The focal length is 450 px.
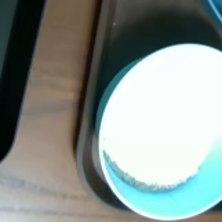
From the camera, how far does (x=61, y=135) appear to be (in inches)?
12.56

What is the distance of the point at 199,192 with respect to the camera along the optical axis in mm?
333

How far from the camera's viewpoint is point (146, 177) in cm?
33.5

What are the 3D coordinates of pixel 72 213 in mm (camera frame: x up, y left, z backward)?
(-73, 27, -335)

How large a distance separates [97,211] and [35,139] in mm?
74

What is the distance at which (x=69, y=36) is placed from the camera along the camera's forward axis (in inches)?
12.02

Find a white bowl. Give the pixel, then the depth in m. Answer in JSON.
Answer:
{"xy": [179, 133], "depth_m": 0.335}

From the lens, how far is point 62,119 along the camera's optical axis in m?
0.317

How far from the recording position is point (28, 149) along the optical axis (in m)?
0.313

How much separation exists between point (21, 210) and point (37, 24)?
0.431 ft

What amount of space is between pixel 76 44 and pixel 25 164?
0.089 meters

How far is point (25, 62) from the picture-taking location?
280 mm

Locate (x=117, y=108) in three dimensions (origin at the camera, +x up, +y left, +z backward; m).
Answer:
(0.002, -0.005, -0.313)

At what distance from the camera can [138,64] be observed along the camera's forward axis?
277mm
